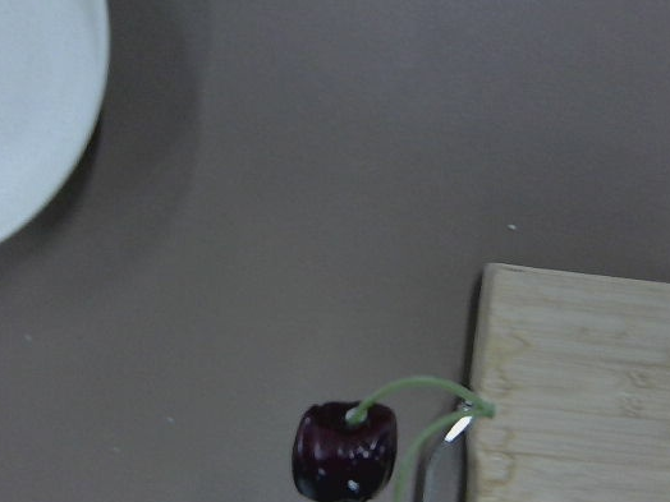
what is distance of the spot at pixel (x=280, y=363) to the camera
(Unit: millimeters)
Around 277 mm.
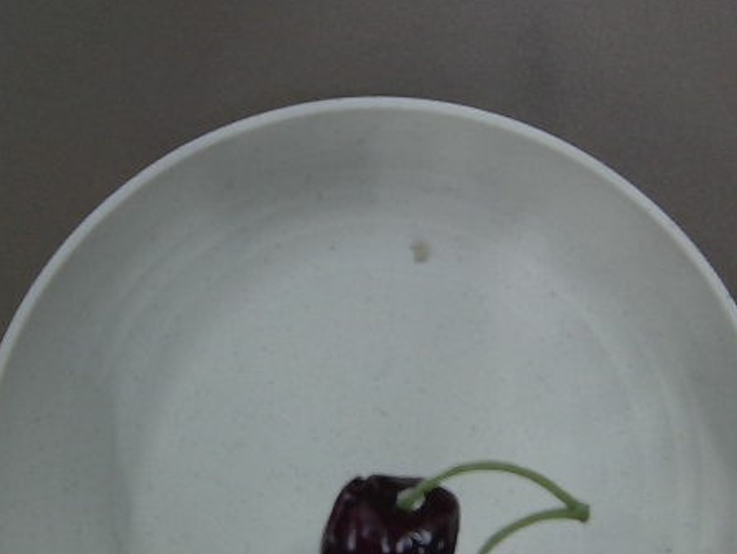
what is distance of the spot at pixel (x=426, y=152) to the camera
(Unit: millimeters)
Around 193 mm.
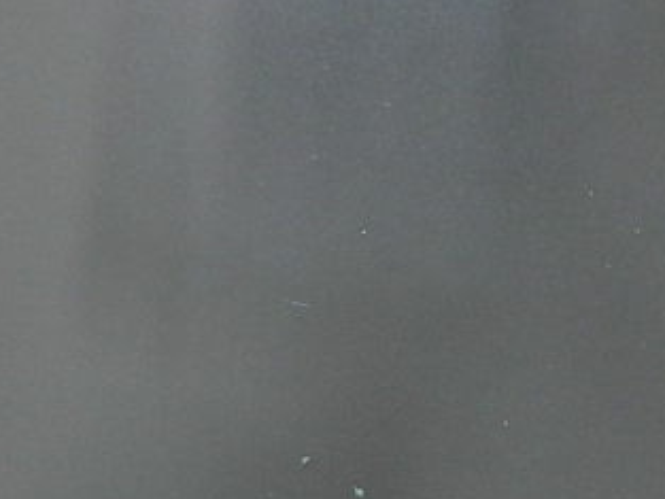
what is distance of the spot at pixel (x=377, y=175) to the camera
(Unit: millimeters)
Around 333 mm.
